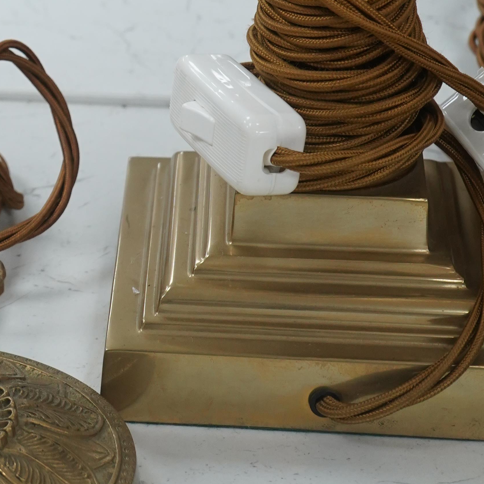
wondering how long the white uk plug seen at (236, 122) is
(Unit: centimeters) My estimate is 5.1 cm.
